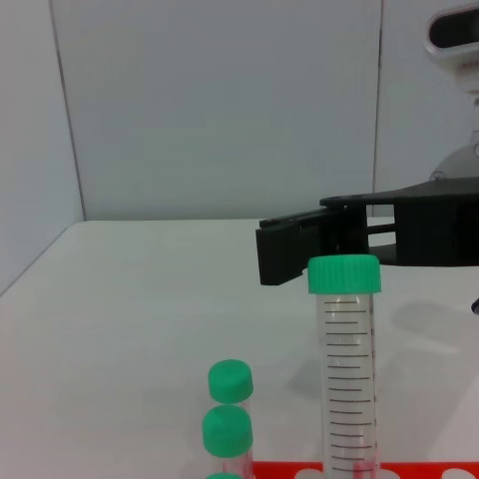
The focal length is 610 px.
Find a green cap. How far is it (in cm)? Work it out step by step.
Pixel: (228, 434)
Opposite edges: (228, 405), (228, 457)
Span in pixels = 457 - 405 = 52 px
True span: about 2.2 cm
Depth = focal length * true span / span in pixels = 610 * 2.2 / 52 = 25.8 cm
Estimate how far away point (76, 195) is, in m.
0.830
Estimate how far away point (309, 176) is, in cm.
78.8
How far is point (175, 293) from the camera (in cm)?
61.8
